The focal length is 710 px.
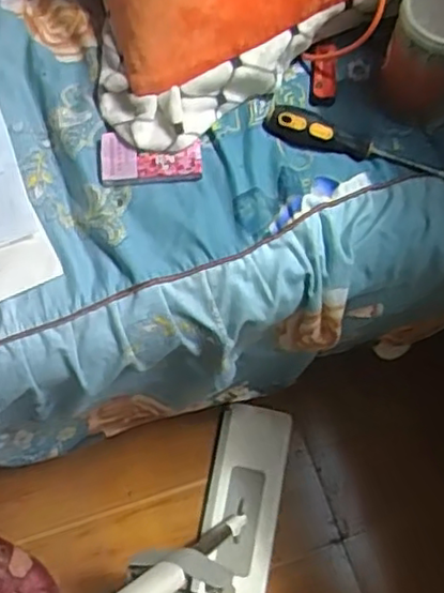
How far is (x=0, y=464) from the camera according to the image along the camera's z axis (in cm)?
91.0

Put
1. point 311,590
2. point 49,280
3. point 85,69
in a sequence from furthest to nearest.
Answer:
point 311,590
point 85,69
point 49,280

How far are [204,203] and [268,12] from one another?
19.3cm

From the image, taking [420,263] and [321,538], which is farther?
[321,538]

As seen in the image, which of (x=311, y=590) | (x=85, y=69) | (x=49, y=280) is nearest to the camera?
(x=49, y=280)

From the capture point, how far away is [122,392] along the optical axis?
2.761 ft

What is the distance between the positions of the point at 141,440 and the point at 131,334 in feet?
1.54

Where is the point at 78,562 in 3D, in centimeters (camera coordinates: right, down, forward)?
(-22.3, 41.3, 107.9)

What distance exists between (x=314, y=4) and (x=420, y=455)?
707 mm

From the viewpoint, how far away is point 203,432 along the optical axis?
3.702 feet

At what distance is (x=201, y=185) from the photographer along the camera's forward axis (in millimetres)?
718

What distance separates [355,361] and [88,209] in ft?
1.85

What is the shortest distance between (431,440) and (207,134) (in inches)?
25.27

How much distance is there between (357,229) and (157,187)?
204 millimetres

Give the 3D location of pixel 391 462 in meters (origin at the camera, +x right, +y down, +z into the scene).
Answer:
(0.265, 0.262, 1.117)

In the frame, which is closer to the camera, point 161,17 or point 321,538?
point 161,17

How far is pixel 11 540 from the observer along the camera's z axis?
1074mm

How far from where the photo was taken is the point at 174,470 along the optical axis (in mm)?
1117

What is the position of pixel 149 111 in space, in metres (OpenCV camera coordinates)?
(-0.074, -0.186, 0.713)

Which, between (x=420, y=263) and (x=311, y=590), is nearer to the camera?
(x=420, y=263)

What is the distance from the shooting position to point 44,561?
3.523 feet

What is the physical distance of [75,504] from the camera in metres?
1.10

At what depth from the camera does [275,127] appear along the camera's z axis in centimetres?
72.7
